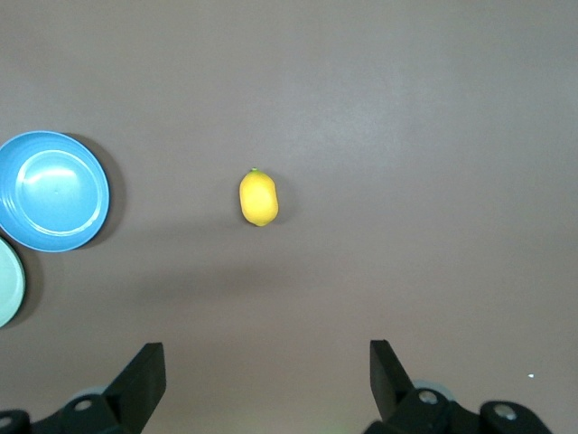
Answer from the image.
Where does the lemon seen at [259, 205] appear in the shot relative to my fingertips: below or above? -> above
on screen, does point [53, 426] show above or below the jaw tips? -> below
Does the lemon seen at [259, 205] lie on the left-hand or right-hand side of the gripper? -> left
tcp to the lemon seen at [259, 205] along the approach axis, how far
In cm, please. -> 37.8
